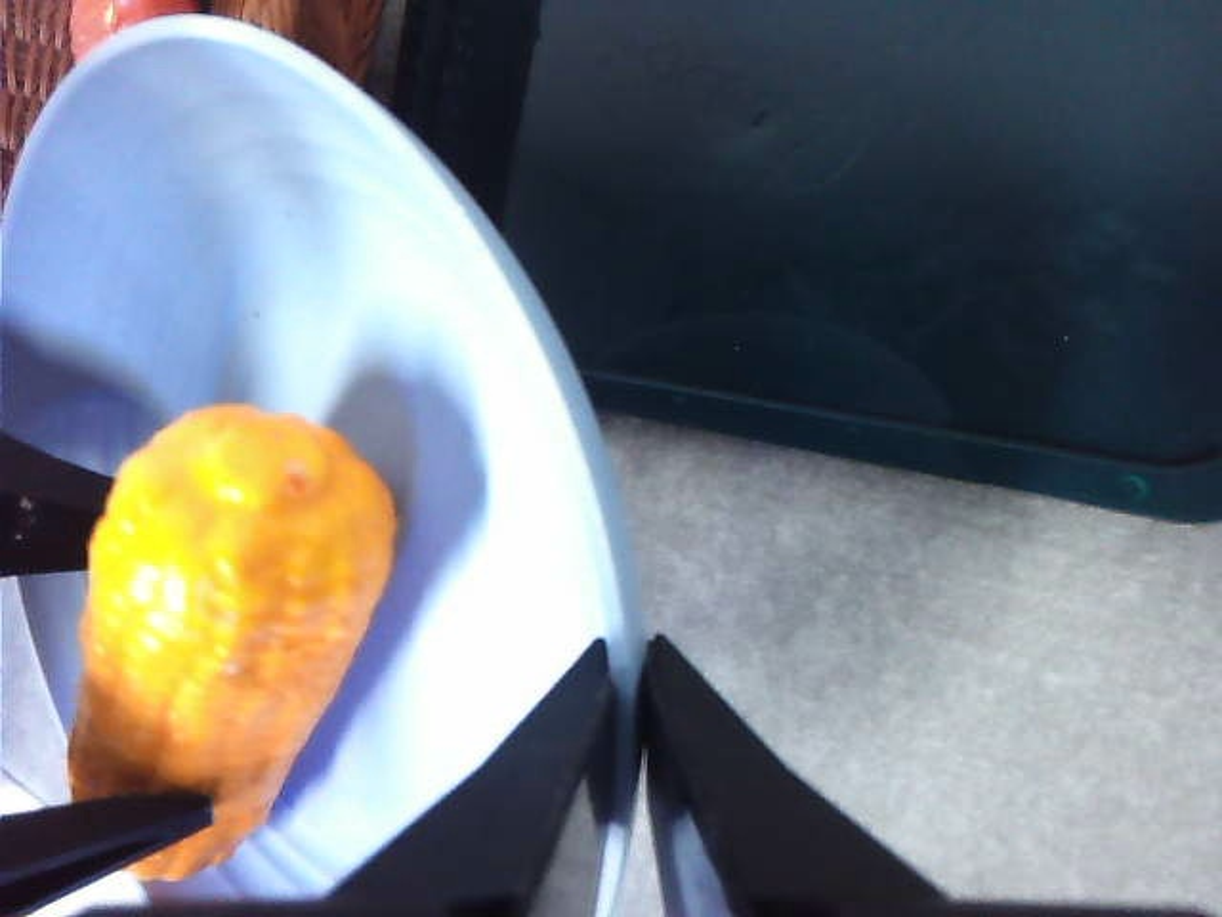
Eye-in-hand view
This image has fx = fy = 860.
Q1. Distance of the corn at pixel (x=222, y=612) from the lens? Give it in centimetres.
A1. 14.2 centimetres.

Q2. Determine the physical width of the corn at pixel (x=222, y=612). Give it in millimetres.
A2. 47 millimetres.

